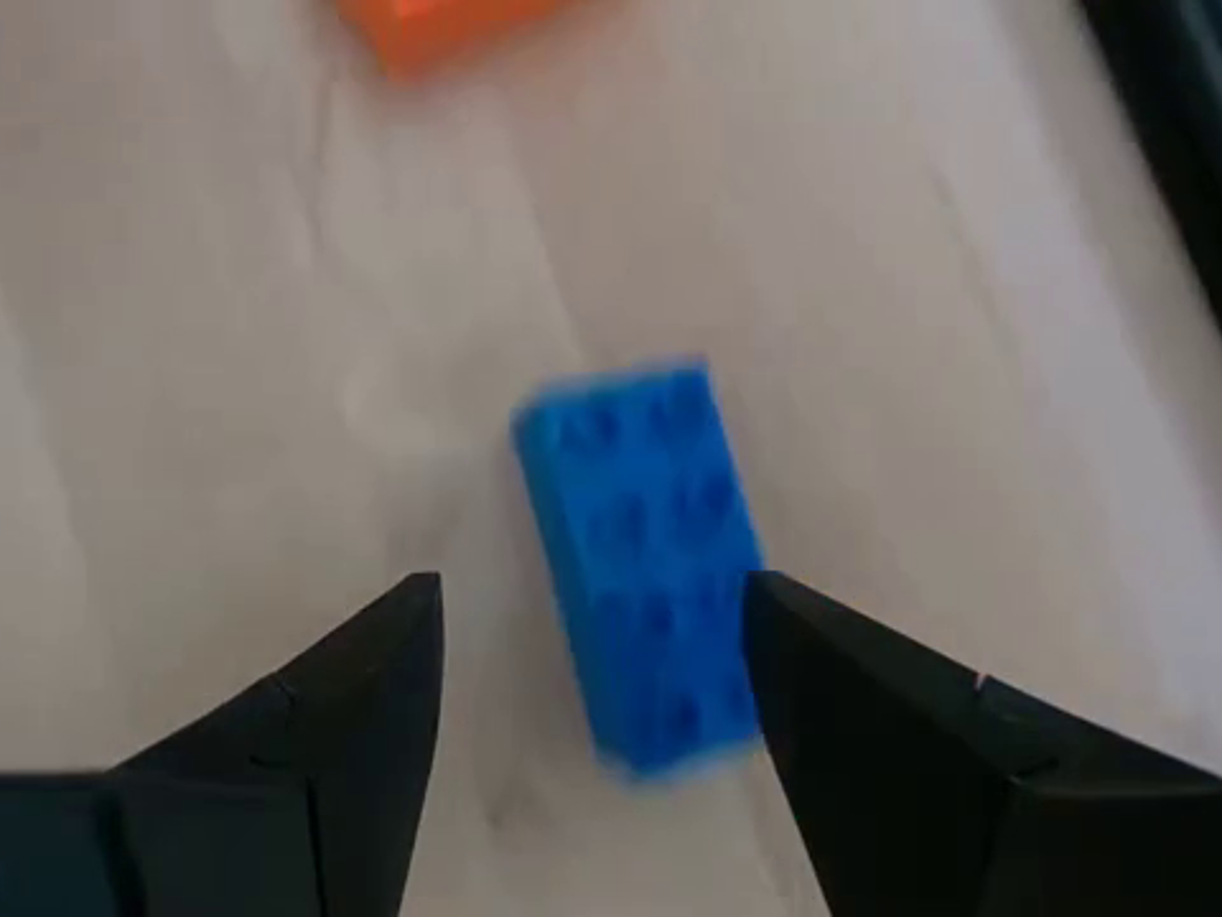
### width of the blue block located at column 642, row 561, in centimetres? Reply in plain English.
The blue block located at column 642, row 561 measures 3.4 centimetres across.

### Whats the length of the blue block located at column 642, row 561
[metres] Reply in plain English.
Taking its longest dimension, the blue block located at column 642, row 561 measures about 0.063 metres.

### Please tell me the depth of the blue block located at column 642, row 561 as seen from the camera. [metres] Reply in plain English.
Along the camera's viewing axis, the blue block located at column 642, row 561 is 0.131 metres out.

